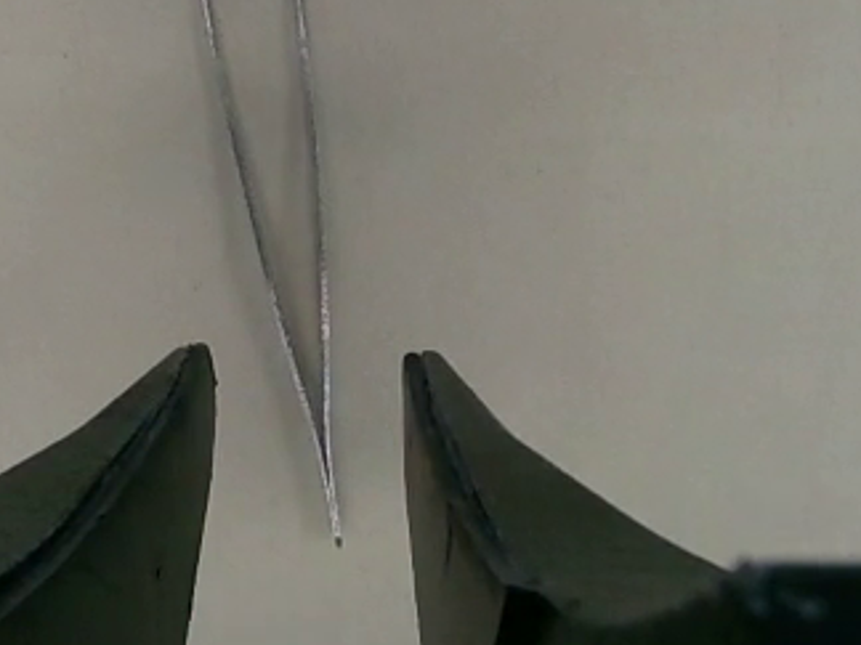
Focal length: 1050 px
Along the direction of approach, how far does the tweezers lie ahead of the tips?
2.0 in
